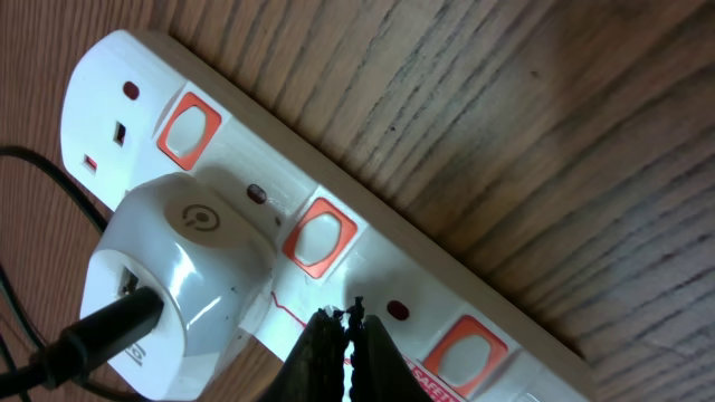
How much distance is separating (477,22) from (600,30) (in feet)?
0.094

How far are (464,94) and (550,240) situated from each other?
0.050 meters

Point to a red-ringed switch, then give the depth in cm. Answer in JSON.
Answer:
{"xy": [316, 237], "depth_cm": 11.0}

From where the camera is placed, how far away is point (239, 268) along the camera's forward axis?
90 mm

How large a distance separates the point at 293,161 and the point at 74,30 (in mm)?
124

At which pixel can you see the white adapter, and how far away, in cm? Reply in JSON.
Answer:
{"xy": [179, 274], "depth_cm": 8.6}

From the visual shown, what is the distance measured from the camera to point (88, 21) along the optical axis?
0.484 ft

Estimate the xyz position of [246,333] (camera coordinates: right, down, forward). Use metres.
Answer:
(-0.034, 0.042, 0.114)

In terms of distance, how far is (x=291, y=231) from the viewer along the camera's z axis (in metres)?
0.111

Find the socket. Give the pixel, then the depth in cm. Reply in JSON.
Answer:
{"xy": [369, 268], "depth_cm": 10.8}

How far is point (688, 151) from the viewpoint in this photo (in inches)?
3.45

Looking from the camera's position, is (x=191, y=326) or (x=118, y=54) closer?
(x=191, y=326)

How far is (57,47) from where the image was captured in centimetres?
15.9

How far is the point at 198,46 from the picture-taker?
131 mm

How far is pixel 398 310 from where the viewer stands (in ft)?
0.350

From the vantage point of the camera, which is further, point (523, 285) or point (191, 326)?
point (523, 285)

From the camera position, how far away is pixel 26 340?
0.923ft

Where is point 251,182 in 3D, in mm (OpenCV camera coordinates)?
(-31, -5, 111)

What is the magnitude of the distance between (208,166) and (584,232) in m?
0.114

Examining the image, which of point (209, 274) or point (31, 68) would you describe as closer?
point (209, 274)
